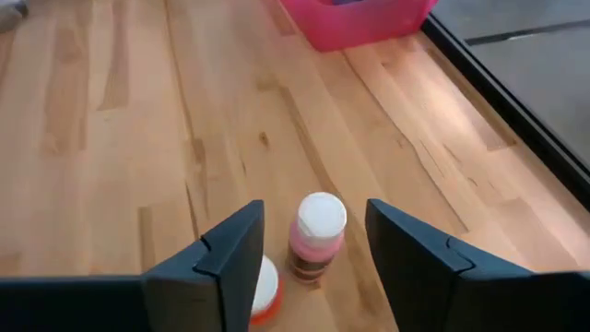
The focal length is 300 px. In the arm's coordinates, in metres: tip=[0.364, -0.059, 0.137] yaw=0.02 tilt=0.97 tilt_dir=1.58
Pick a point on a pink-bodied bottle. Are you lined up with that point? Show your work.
Pink-bodied bottle: pixel (316, 231)
Where the gripper would land, going straight down: (305, 298)
Offset right in the image ≈ 0.002 m
Offset up in the image ≈ 0.014 m
Image right, in the arm's axes = (cos(yaw), sin(yaw)) = (cos(0.02), sin(0.02)) = (1.000, 0.020)
Image up, in the arm's axes = (-sin(yaw), cos(yaw)) = (-0.020, 1.000)
Move = offset right × image right + offset up × image up = 0.002 × (1.000, 0.020) + 0.014 × (-0.020, 1.000) = (0.002, 0.014) m
Goal = tip + move = (0.364, -0.059) + (0.002, 0.014) = (0.366, -0.045) m
Length of the move = √(0.002² + 0.014²) = 0.014 m
Lined up (within 0.02 m)? 0.014 < 0.02, so yes
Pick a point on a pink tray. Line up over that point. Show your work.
Pink tray: pixel (338, 27)
Where the gripper would land, going straight down: (305, 298)
Offset right in the image ≈ 0.046 m
Offset up in the image ≈ 0.299 m
Image right, in the arm's axes = (cos(yaw), sin(yaw)) = (cos(0.02), sin(0.02)) = (1.000, 0.020)
Image up, in the arm's axes = (-sin(yaw), cos(yaw)) = (-0.020, 1.000)
Move = offset right × image right + offset up × image up = 0.046 × (1.000, 0.020) + 0.299 × (-0.020, 1.000) = (0.040, 0.300) m
Goal = tip + move = (0.364, -0.059) + (0.040, 0.300) = (0.404, 0.241) m
Length of the move = √(0.040² + 0.300²) = 0.303 m
Lined up before moving (within 0.02 m)? 0.303 ≥ 0.02, so no
